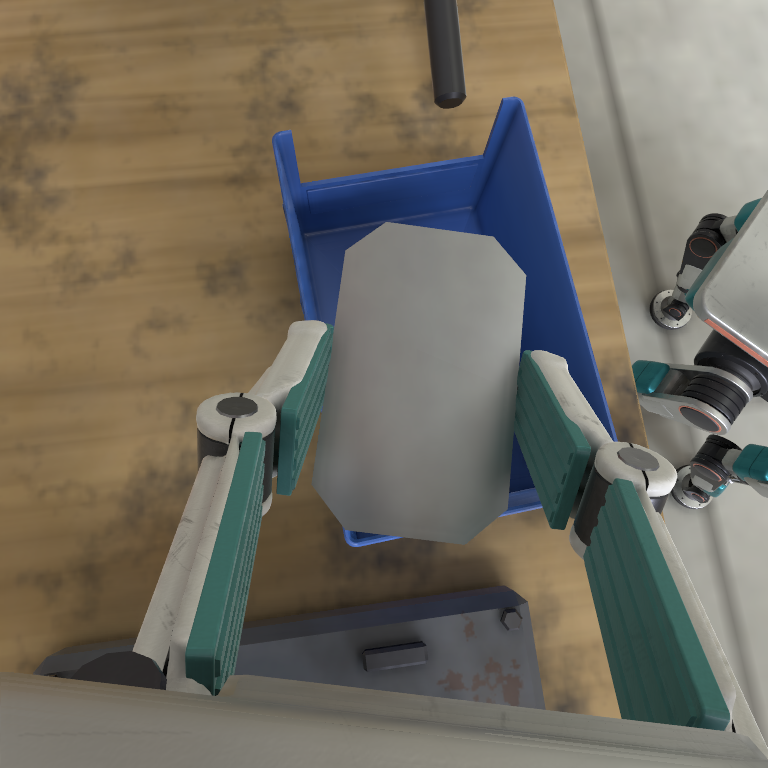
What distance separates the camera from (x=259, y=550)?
407mm

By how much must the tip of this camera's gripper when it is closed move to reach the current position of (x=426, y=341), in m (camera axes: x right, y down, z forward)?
(0.002, -0.017, 0.014)

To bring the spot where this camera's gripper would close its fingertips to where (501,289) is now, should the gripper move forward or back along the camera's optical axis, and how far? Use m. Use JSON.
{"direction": "forward", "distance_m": 0.019}

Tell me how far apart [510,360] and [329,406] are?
0.06m

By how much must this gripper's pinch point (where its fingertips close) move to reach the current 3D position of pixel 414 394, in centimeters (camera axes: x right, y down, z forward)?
(-0.2, 0.0, 1.1)

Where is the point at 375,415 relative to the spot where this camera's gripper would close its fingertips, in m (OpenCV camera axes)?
(-0.015, 0.006, 0.009)

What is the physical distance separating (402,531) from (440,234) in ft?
0.32

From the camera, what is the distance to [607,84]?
152.0 cm

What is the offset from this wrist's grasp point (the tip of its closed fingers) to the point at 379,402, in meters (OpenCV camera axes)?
(-0.013, 0.002, 0.010)

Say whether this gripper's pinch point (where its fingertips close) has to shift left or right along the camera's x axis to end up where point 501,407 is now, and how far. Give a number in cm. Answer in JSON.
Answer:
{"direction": "right", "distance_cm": 2.5}

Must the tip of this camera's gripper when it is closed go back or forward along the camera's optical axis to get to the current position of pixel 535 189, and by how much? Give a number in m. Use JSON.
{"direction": "forward", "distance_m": 0.172}

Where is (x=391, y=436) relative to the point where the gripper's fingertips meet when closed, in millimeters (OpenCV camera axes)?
(-10, 13, 8)

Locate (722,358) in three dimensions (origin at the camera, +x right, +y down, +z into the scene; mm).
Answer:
(500, -38, 862)

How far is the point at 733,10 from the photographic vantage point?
1585 mm

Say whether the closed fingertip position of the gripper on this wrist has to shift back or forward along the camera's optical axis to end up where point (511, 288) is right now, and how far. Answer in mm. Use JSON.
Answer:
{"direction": "forward", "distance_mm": 19}

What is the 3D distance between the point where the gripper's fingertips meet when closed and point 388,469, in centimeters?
2.5

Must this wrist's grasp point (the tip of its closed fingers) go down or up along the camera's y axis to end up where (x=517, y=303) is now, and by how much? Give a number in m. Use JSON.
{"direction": "up", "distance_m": 0.030}

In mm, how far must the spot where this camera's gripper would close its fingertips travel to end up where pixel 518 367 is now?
35

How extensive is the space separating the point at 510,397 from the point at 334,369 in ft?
0.18

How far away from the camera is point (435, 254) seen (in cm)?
19.2
